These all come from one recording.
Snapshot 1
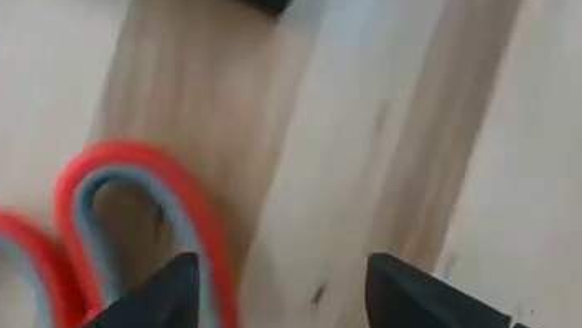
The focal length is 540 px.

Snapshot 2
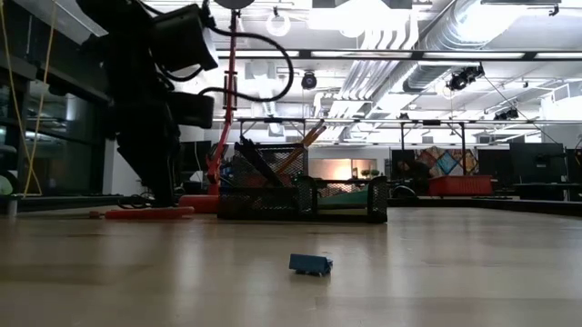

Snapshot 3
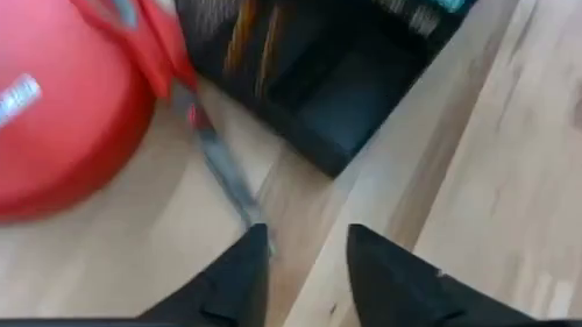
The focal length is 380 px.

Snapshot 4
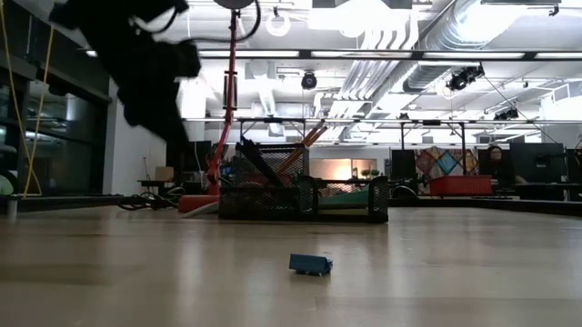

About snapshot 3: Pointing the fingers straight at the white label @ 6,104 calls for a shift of 13.8 centimetres left and 2.9 centimetres up.
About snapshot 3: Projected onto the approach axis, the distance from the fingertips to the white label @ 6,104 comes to 7.8 centimetres.
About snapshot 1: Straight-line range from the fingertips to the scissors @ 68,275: 5.0 centimetres.
